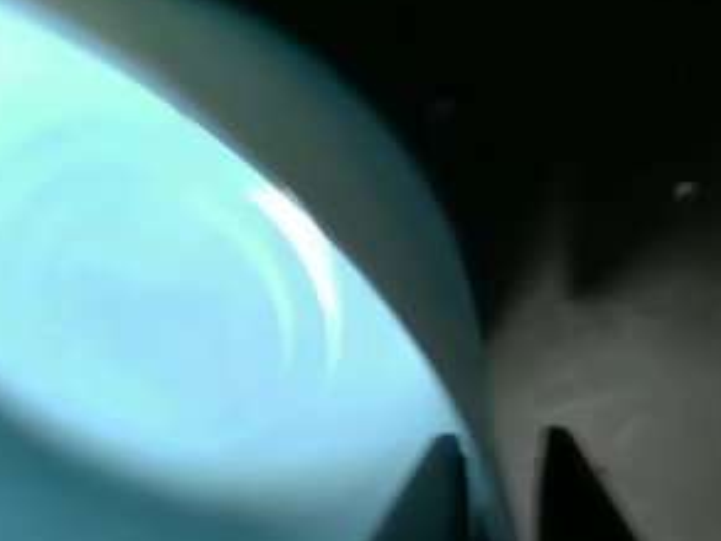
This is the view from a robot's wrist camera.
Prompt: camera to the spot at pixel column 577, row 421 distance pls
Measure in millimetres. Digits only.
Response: 119

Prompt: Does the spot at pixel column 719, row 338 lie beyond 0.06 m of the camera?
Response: yes

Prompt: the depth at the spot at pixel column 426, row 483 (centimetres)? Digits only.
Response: 8.0

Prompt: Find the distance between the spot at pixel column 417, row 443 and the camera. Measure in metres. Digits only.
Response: 0.121

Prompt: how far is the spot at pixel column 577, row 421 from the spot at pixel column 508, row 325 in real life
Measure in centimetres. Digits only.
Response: 1.9

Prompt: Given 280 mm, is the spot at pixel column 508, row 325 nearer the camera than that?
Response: yes

